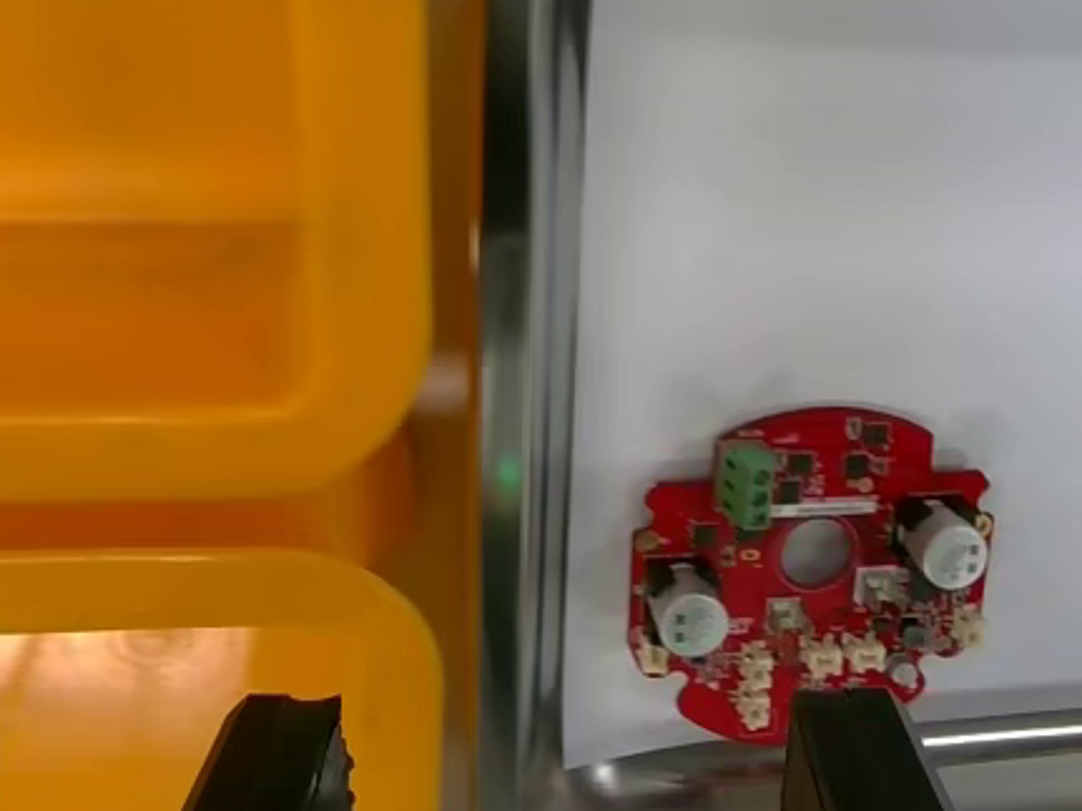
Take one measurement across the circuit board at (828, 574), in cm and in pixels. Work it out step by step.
True size ≈ 8.1 cm
Edges: (633, 574), (985, 574)
Size in the image = 985 - 633 = 352 px
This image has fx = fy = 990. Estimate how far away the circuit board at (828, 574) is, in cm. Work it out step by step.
Distance = focal length × true size / size in the image = 990 × 8.1 / 352 = 22.8 cm
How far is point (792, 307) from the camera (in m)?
0.220
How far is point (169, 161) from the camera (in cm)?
19.2
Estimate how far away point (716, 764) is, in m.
0.264
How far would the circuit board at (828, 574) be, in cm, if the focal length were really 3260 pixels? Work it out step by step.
Distance = focal length × true size / size in the image = 3260 × 8.1 / 352 = 75.0 cm
